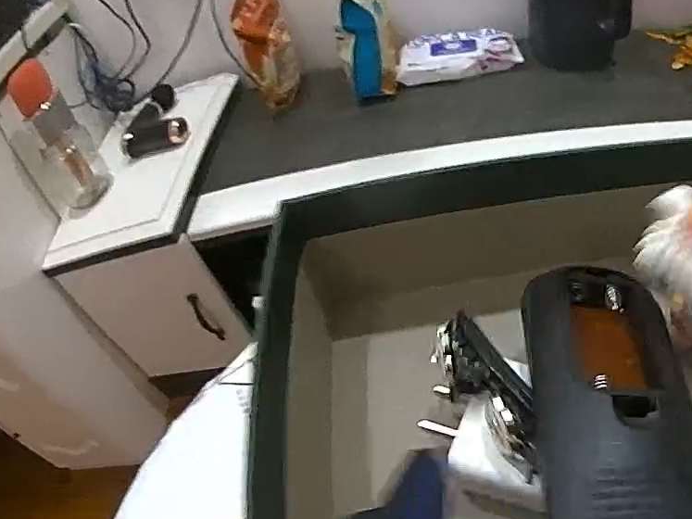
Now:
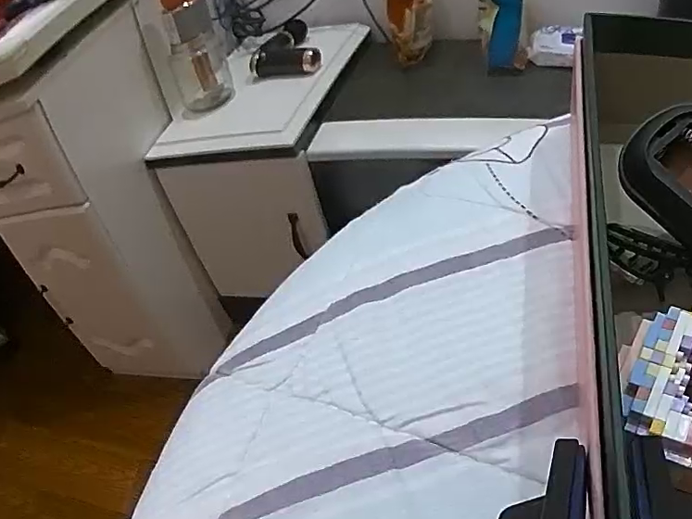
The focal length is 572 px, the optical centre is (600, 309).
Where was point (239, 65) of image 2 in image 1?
[112, 149]
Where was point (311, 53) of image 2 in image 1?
[177, 123]
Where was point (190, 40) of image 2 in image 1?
[57, 140]
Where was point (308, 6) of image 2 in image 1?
[173, 66]
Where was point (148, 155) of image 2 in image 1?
[44, 264]
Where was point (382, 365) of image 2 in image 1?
out of view
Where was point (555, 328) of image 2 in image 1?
out of view
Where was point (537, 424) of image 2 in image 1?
out of view
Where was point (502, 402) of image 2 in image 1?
out of view
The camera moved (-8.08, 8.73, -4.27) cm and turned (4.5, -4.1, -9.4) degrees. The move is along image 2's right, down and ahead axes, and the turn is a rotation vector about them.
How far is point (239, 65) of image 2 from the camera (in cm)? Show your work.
Match in image 1: (112, 149)
Lens distortion: too large to triangulate
Depth ≈ 81.8 cm
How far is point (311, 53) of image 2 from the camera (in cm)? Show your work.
Match in image 1: (177, 123)
Lens distortion: too large to triangulate
Depth ≈ 78.0 cm
